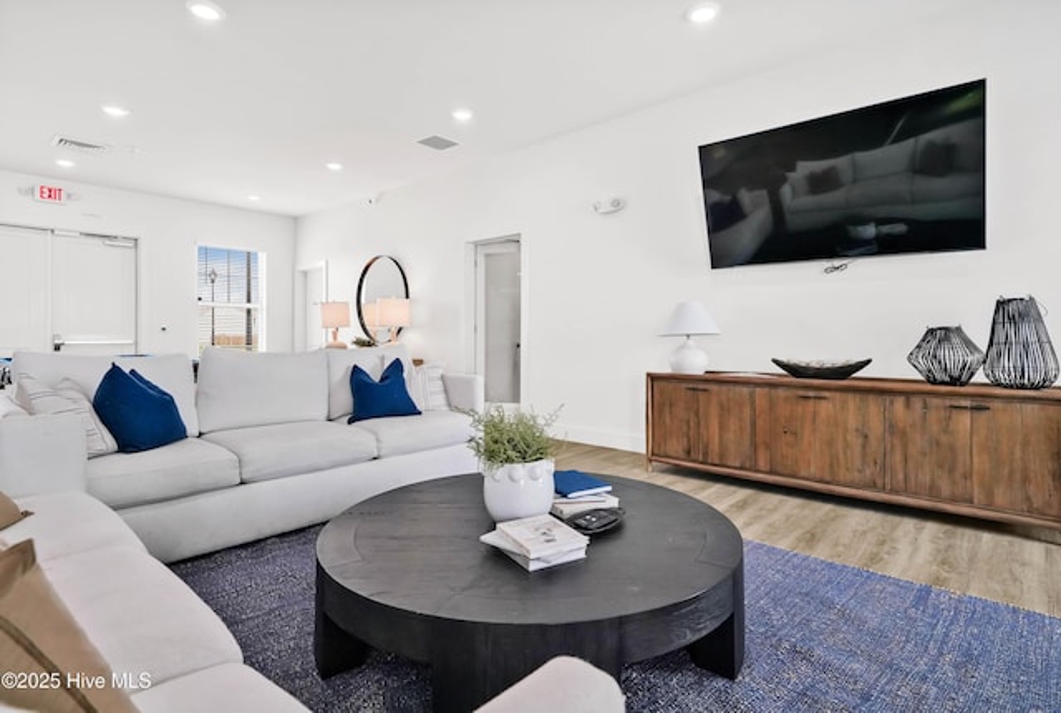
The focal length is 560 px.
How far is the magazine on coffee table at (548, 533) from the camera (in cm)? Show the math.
Edge pixels: (497, 524), (588, 542)
Physical span ≈ 23.2 cm
Span in pixels = √((588 - 497)² + (542 - 524)²) = 93 px
Distance from the camera = focal length × physical span / span in pixels = 560 × 23.2 / 93 = 139.7 cm
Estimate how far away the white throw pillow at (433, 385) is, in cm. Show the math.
Edge pixels: (427, 364), (433, 410)
Physical span ≈ 29.9 cm
Span in pixels = √((433 - 427)² + (410 - 364)²) = 46 px
Distance from the camera = focal length × physical span / span in pixels = 560 × 29.9 / 46 = 364.0 cm
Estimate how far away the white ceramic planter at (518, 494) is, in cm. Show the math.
Edge pixels: (482, 490), (554, 490)
Physical span ≈ 20.0 cm
Span in pixels = 554 - 482 = 72 px
Distance from the camera = focal length × physical span / span in pixels = 560 × 20.0 / 72 = 155.6 cm
